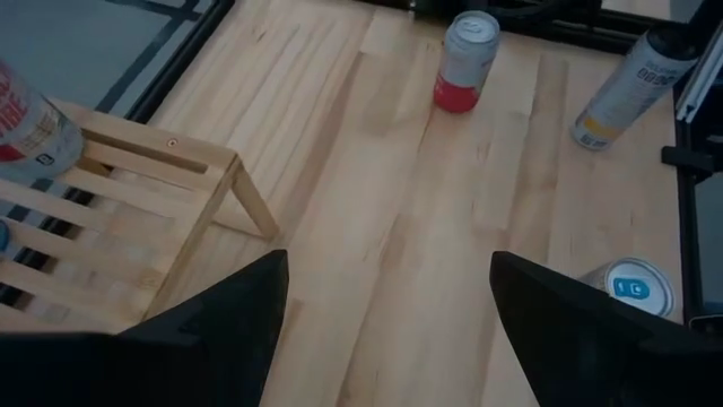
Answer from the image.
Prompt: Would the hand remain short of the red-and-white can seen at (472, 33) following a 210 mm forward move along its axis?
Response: Yes.

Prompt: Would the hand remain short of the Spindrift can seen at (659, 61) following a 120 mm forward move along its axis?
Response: Yes.

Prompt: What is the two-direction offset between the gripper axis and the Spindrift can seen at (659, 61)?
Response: Right by 292 mm; up by 69 mm.

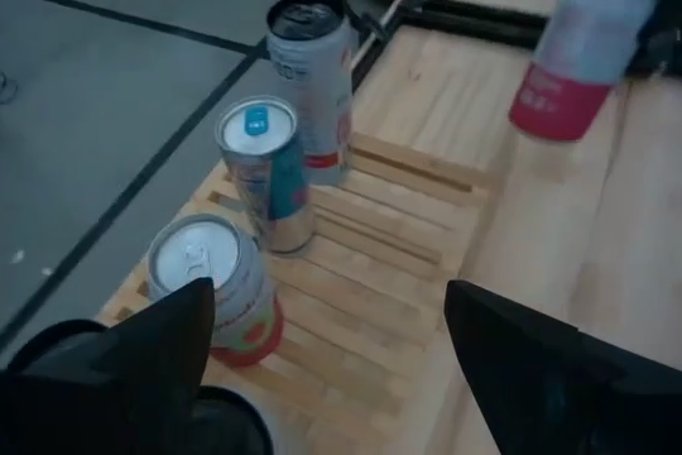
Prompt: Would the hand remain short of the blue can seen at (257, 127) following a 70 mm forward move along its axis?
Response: Yes.

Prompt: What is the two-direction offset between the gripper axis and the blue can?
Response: Left by 39 mm; up by 30 mm.

